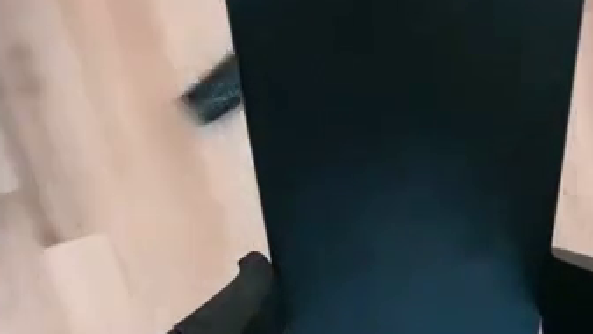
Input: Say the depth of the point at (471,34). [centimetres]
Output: 7.9 centimetres
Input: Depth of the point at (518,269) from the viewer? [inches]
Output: 3.7 inches
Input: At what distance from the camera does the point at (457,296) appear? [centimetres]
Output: 9.7 centimetres
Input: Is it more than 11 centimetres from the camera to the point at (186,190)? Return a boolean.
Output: true
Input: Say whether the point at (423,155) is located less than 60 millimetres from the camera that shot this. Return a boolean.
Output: false
